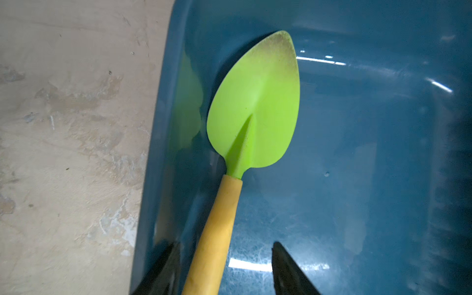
Question: What's the left-right and up-down distance between where the gripper is pointing and the shovel near (253, 114) in centimeters? No need to be exact.
Answer: 2 cm to the right and 5 cm up, roughly.

Question: Robot self-check: advance 10 cm in gripper direction; still short of the shovel near (253, 114)? Return a boolean.
Answer: False

